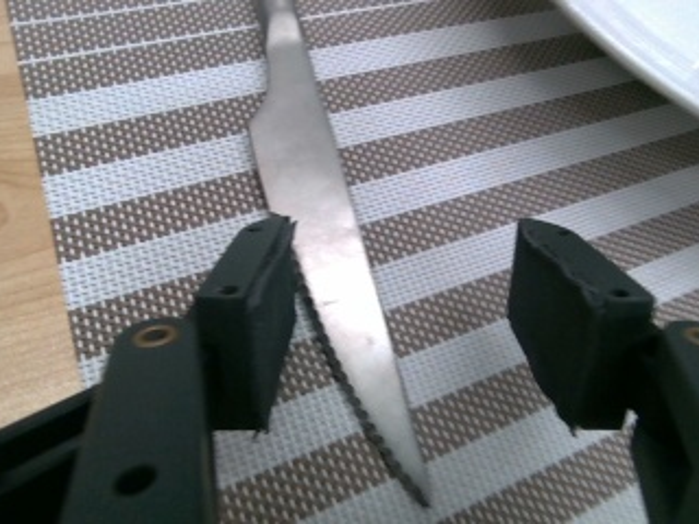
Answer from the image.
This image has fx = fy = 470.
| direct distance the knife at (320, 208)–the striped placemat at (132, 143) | 0.05m |
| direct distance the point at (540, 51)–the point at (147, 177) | 0.13m |
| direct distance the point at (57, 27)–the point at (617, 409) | 0.16m |
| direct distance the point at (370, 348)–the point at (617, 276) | 0.05m |
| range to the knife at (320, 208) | 0.12m |
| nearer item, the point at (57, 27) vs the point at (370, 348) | The point at (370, 348) |
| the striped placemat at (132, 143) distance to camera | 0.12m |
